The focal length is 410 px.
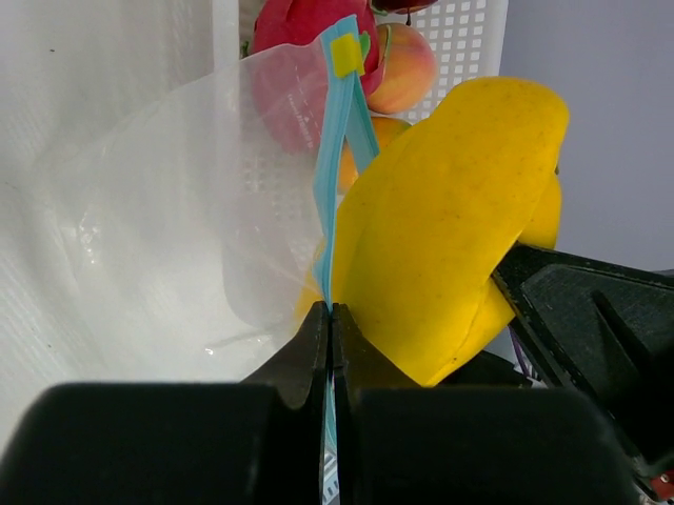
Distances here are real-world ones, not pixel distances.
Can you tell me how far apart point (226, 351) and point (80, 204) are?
0.569ft

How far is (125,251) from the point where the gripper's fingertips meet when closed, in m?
0.208

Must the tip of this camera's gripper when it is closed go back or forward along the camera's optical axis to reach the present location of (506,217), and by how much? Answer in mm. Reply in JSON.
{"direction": "back", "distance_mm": 27}

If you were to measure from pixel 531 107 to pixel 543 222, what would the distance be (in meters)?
0.038

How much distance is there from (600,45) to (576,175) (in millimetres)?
178

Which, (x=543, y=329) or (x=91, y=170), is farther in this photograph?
(x=91, y=170)

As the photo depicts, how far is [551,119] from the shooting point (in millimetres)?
132

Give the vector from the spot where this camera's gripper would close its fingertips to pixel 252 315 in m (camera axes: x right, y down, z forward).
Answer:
(-0.076, 0.034, 0.224)

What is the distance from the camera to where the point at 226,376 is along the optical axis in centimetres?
37.8

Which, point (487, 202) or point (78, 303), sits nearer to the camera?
point (487, 202)

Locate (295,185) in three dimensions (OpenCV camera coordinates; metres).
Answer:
(-0.035, -0.058, 0.336)

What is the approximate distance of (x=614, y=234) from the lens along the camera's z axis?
617mm

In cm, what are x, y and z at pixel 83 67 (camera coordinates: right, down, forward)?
(-15.6, -11.6, 24.9)

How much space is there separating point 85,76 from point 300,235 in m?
0.183

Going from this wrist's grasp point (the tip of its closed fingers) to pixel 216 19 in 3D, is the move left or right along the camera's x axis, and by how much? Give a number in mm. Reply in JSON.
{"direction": "left", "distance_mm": 57}

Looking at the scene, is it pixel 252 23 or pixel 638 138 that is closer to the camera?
pixel 252 23

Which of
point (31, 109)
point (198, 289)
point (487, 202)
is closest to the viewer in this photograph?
point (487, 202)

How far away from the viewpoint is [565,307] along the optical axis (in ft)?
0.439

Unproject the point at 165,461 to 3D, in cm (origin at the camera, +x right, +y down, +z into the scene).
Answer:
(-1.2, 1.5, 2.9)

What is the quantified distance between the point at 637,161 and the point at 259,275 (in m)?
0.525

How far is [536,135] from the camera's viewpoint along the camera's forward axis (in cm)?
12.9

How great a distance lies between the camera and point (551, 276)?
13.3 cm

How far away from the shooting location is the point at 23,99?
0.234 meters

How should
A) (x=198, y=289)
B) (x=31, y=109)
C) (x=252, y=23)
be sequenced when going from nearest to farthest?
(x=31, y=109) < (x=252, y=23) < (x=198, y=289)

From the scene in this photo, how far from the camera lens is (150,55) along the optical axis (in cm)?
27.1

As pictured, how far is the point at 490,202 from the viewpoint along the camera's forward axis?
0.406ft
